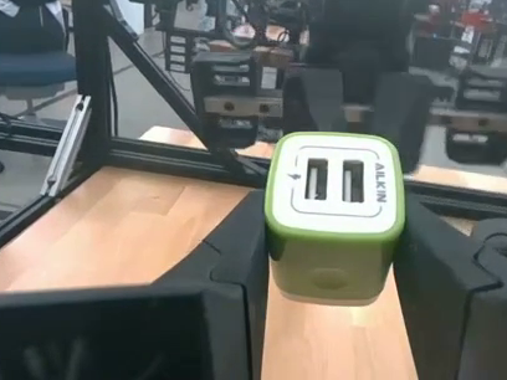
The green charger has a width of 3.0 centimetres.
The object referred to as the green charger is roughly 4.6 centimetres long.
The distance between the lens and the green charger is 9.1 centimetres.
